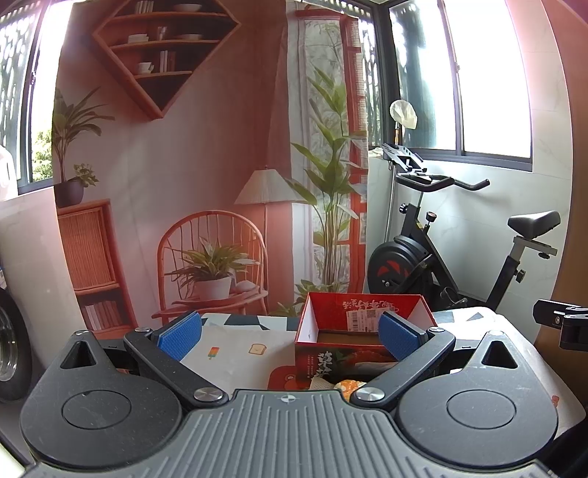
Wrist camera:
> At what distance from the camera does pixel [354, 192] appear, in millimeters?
1163mm
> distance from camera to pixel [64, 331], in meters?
0.821m
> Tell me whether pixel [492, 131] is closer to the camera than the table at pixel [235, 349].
no
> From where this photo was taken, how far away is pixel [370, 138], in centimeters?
181.0cm
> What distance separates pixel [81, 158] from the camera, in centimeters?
65.8cm
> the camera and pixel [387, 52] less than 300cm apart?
yes
